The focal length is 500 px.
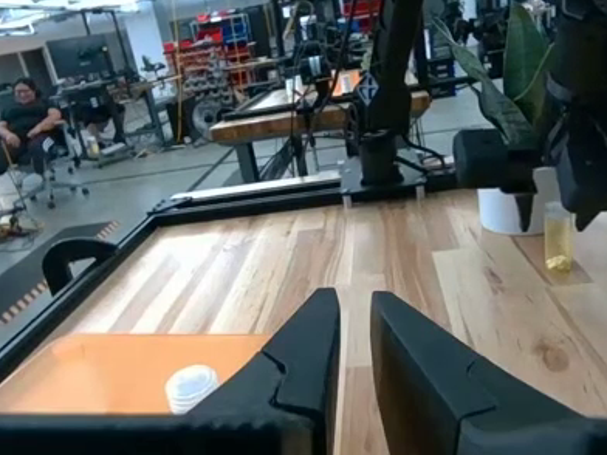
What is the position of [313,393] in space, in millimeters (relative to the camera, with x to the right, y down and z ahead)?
(1, 22, 65)

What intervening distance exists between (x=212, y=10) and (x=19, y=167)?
232.1 centimetres

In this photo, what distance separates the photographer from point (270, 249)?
2.240 feet

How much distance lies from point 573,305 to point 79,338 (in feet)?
1.329

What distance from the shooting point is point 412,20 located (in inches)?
22.87

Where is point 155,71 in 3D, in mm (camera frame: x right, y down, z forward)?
(-1470, -1551, 5024)

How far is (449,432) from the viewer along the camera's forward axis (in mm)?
60

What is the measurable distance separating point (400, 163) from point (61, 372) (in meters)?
0.563

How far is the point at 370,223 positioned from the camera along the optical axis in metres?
0.697

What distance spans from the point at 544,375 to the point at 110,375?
32.3 centimetres

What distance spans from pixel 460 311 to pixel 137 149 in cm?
527.3

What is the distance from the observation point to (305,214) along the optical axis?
2.594 ft

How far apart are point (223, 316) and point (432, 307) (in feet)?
0.709

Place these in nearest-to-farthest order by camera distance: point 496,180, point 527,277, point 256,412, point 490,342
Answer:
point 256,412, point 490,342, point 496,180, point 527,277

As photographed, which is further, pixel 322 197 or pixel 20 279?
pixel 20 279

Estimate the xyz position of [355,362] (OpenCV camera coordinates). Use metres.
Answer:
(0.043, 0.111, 0.411)

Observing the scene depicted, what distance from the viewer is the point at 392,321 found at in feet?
0.288

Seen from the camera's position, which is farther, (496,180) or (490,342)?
(496,180)

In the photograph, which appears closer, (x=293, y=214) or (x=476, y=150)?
(x=476, y=150)

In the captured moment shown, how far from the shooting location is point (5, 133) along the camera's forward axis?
4.336 m

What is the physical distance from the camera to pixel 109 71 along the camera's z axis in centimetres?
506.0

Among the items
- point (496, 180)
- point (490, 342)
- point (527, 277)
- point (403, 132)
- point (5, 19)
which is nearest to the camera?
point (490, 342)

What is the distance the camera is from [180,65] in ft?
15.581
